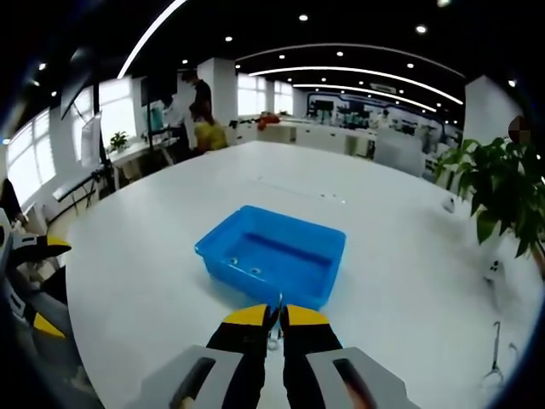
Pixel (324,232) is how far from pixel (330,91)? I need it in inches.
Roughly 245.8 inches.

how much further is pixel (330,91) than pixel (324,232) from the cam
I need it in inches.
Roughly 171.2 inches.

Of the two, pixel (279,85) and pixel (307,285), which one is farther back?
Pixel (279,85).

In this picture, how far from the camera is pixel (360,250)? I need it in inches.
Roughly 11.0 inches.

